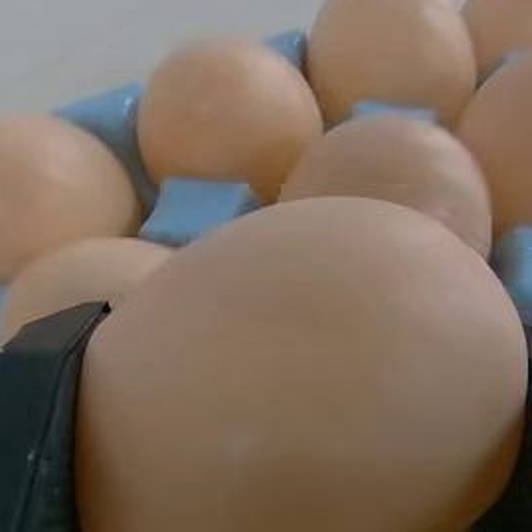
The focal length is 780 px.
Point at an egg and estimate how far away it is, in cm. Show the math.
Pixel: (303, 396)
Edge pixels: (78, 410), (523, 410)
Span in pixels = 523 - 78 = 445 px
True span ≈ 4.3 cm
Depth = focal length * true span / span in pixels = 780 * 4.3 / 445 = 7.5 cm
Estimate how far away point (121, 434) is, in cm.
7.4
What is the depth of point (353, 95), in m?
0.166
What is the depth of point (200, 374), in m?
0.072
